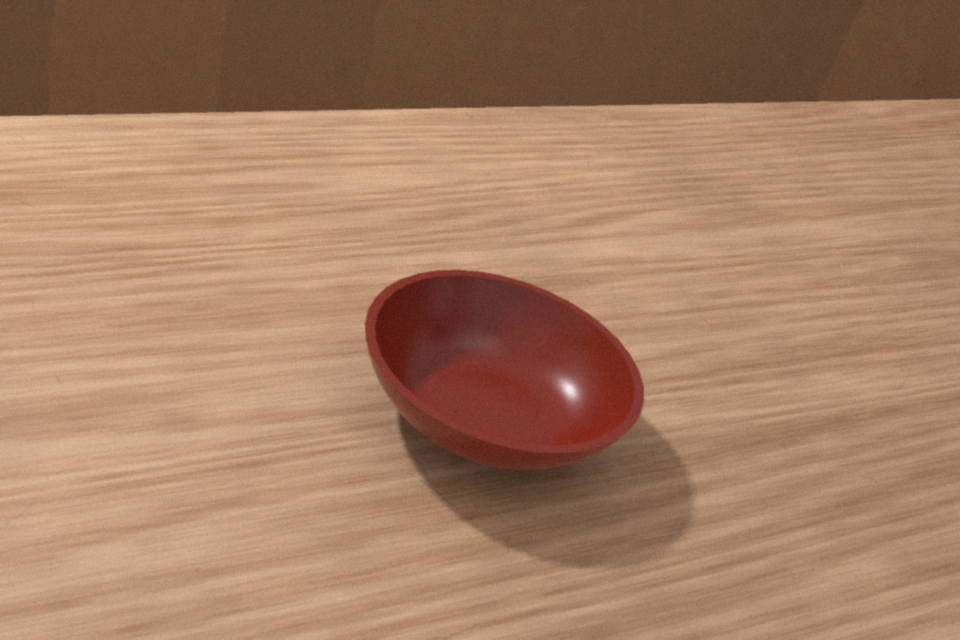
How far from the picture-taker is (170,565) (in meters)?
0.39

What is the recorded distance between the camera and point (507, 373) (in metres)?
0.49

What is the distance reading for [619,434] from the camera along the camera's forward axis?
44.4 cm

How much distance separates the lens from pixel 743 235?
0.61m

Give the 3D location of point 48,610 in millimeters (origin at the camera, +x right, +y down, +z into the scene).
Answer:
(-100, 67, 366)

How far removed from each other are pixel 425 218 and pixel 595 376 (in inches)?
4.18

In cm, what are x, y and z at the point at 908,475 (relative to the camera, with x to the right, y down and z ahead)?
(13.8, 5.0, 51.1)

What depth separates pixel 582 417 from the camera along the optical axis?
1.551ft

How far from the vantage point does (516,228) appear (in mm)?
568

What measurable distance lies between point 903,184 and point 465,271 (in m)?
0.28

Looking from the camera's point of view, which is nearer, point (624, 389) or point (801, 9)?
point (624, 389)

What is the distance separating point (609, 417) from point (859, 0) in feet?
1.90

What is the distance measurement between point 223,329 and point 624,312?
0.475ft

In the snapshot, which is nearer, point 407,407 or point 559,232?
point 407,407

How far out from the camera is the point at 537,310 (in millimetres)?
493

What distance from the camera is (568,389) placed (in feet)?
1.58

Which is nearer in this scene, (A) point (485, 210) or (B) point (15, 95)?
(A) point (485, 210)
